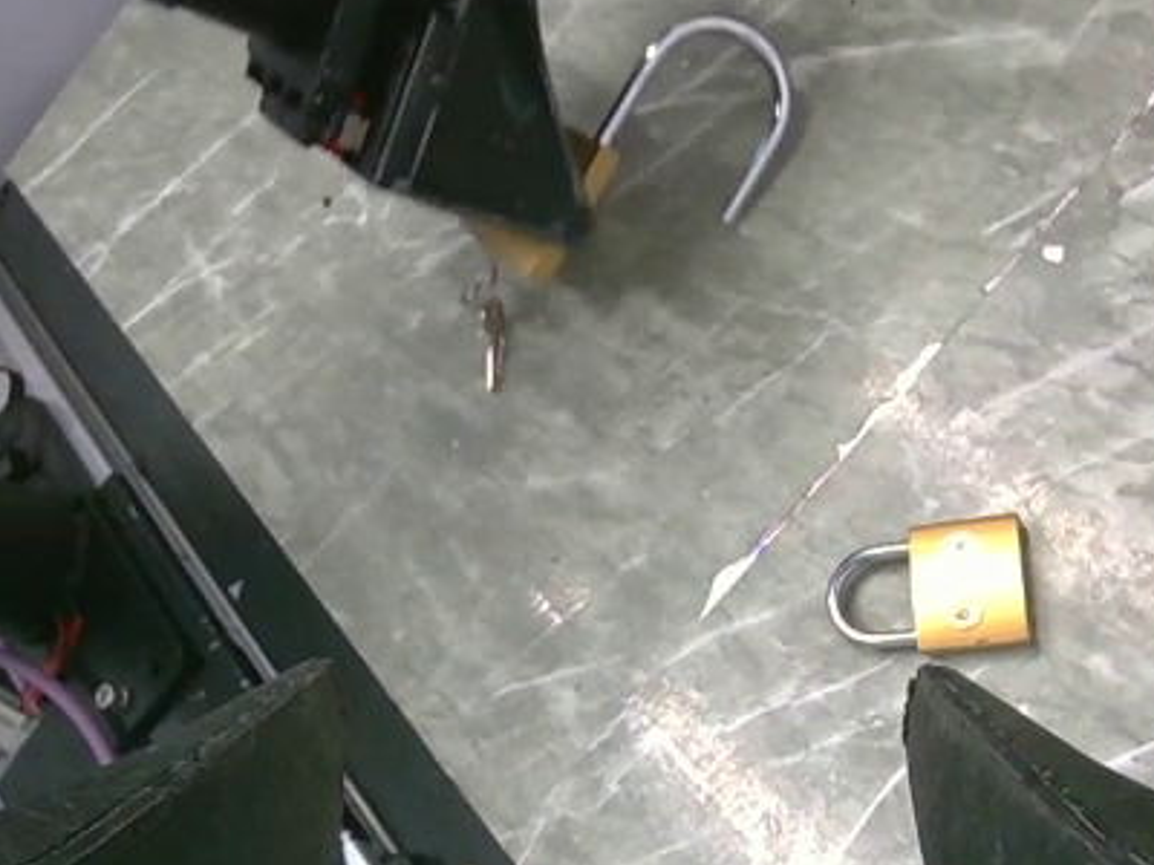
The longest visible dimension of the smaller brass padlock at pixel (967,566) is 2.3 inches.
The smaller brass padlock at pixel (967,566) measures 1.4 inches across.
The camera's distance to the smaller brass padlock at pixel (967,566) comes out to 12.4 inches.
